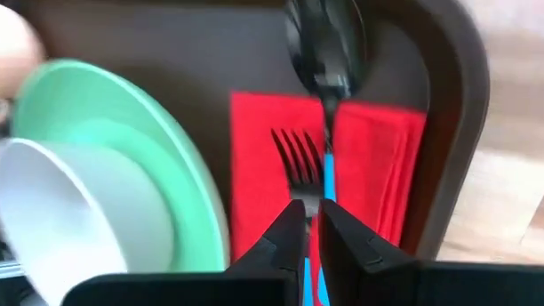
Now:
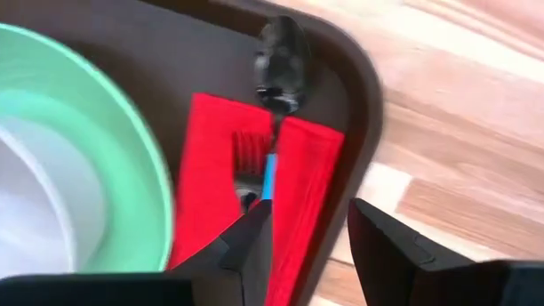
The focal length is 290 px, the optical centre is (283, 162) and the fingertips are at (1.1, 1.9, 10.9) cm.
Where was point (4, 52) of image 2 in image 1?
[66, 90]
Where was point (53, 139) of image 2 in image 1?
[111, 158]
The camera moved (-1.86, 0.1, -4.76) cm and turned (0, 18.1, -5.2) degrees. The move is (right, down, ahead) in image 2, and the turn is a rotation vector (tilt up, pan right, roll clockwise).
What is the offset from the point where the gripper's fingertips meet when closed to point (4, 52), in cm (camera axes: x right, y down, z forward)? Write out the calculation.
In image 1: (66, 90)
Lens distortion: small
With the camera's turn undone = (66, 90) rotated by (0, -18.1, 5.2) degrees = (-117, 30)
Parallax in x = -117 - 4 = -121 px
Pixels from centre = -117 - 283 = -400 px
Depth = (focal length × move right - pixels from centre × move ahead) / parallax = (290 × (-1.86) - (-400) × (-4.76)) / (-121) = (-539.4 - 1904) / (-121) = -2443.4 / (-121) = 20.2 cm
Right of the camera ≈ -19.7 cm
Down from the camera ≈ -7.8 cm
Offset = (right, down, depth) - fingertips = (-19.7, -7.8, 20.2) - (1.1, 1.9, 10.9) = (-20.8, -9.7, 9.3) cm
Would closing now pinch that exact spot? no
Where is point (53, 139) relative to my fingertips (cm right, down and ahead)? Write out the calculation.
In image 1: (111, 158)
Lens distortion: small
With the camera's turn undone = (111, 158) rotated by (0, -18.1, 5.2) degrees = (-46, 131)
Parallax in x = -46 - 53 = -99 px
Pixels from centre = -46 - 283 = -329 px
Depth = (focal length × move right - pixels from centre × move ahead) / parallax = (290 × (-1.86) - (-329) × (-4.76)) / (-99) = (-539.4 - 1566.04) / (-99) = -2105.44 / (-99) = 21.3 cm
Right of the camera ≈ -17.1 cm
Down from the camera ≈ -1.8 cm
Offset = (right, down, depth) - fingertips = (-17.1, -1.8, 21.3) - (1.1, 1.9, 10.9) = (-18.2, -3.7, 10.4) cm
Would closing now pinch that exact spot? no
